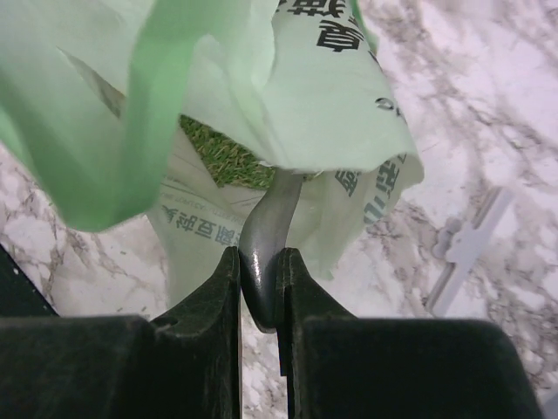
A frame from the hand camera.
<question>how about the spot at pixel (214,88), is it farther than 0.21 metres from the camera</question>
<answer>No</answer>
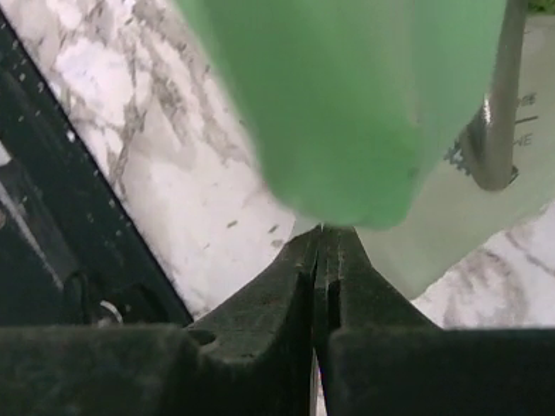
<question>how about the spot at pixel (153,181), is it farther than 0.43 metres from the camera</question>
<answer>No</answer>
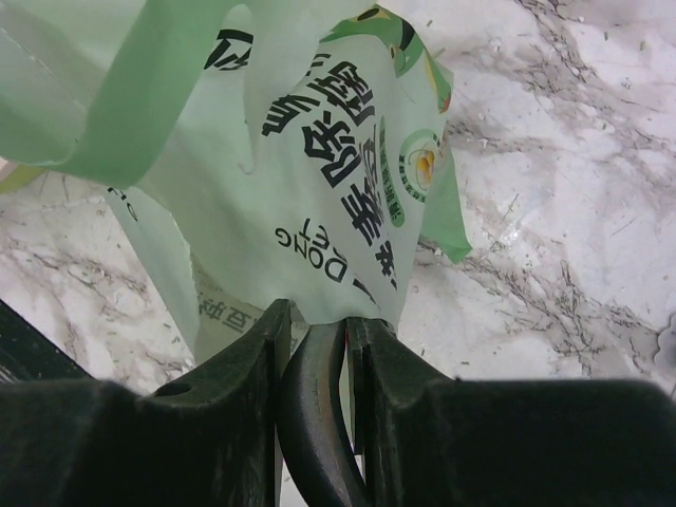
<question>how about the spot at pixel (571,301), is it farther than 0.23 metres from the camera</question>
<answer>Yes</answer>
